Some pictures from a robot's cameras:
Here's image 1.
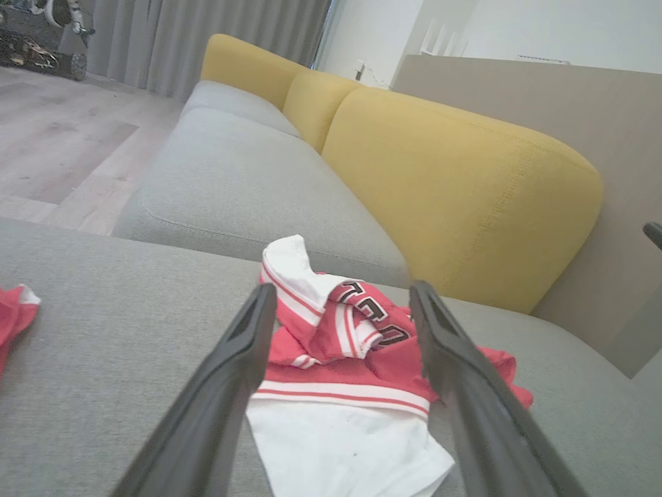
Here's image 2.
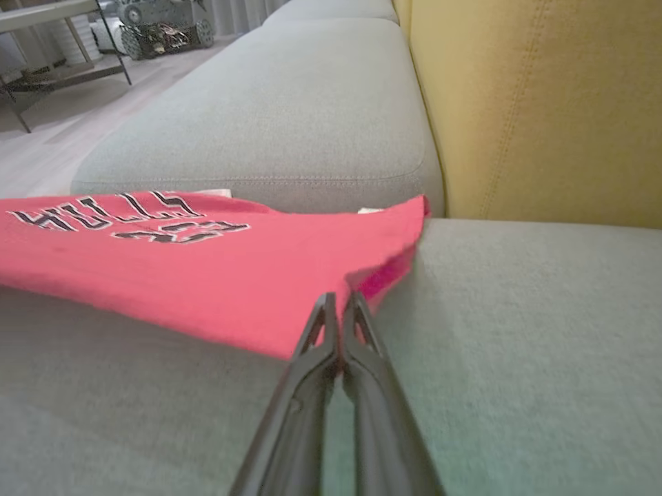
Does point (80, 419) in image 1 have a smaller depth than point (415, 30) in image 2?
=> Yes
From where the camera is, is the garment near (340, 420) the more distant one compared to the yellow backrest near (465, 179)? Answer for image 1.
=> No
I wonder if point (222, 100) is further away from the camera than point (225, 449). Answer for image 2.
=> Yes
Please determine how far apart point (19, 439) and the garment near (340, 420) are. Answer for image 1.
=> 19.2 centimetres
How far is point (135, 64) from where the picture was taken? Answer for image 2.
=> 263.1 centimetres
